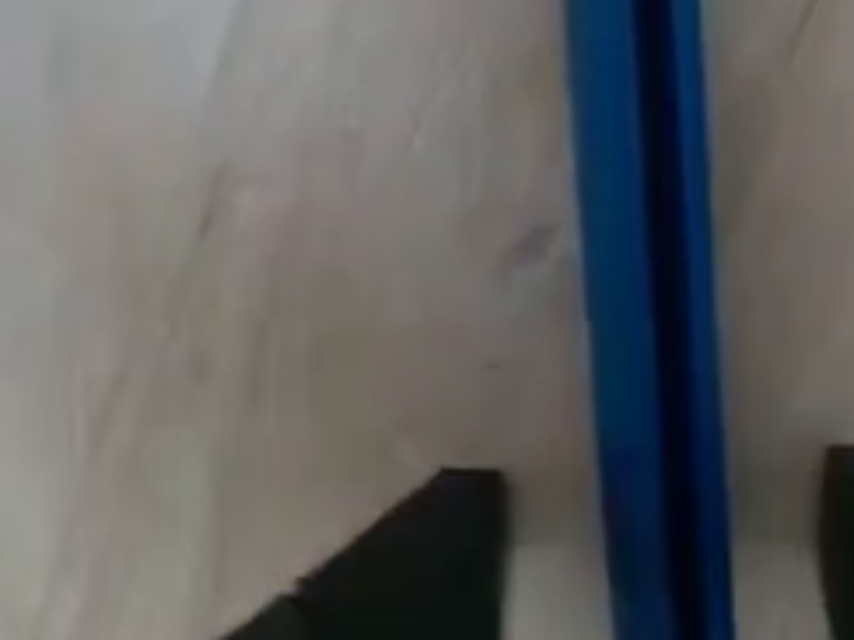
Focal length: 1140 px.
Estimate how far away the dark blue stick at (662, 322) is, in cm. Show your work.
True span ≈ 1.0 cm
Edge pixels: (590, 326), (715, 320)
Span in pixels = √((715 − 590)² + (326 − 320)²) = 125 px
Distance from the camera = focal length × true span ÷ span in pixels = 1140 × 1.0 ÷ 125 = 9.1 cm
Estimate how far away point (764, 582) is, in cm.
9.9
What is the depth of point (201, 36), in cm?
8.6
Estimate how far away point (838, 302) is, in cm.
9.1
